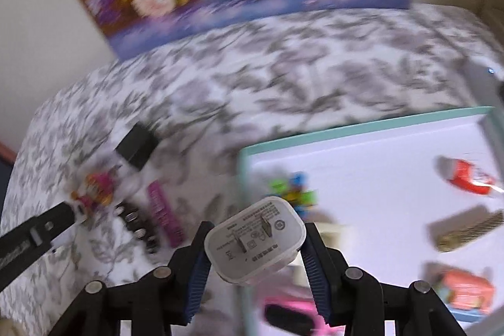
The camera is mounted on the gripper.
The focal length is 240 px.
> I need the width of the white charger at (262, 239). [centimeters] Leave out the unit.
4.3
